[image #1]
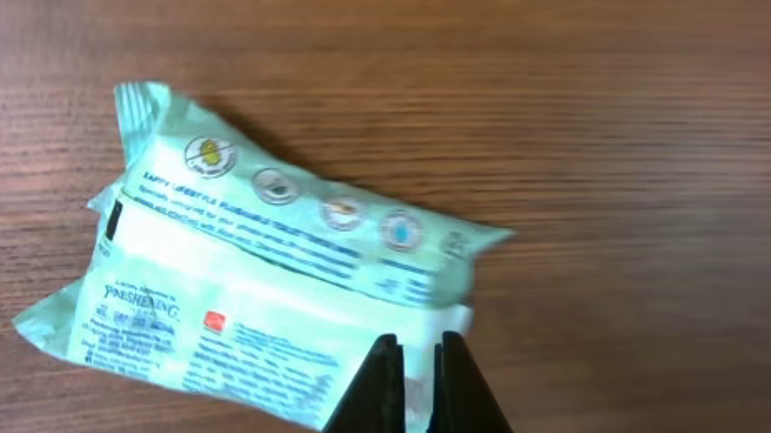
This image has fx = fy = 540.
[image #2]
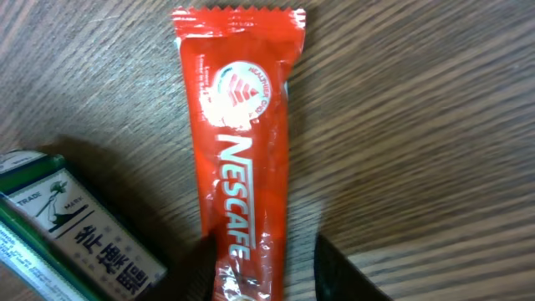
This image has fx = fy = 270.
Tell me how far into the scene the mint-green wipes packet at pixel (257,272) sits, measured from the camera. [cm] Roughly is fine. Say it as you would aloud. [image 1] fifteen centimetres
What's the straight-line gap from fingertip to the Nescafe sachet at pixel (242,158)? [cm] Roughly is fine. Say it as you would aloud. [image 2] four centimetres
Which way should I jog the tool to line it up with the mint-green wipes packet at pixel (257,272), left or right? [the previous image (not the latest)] left
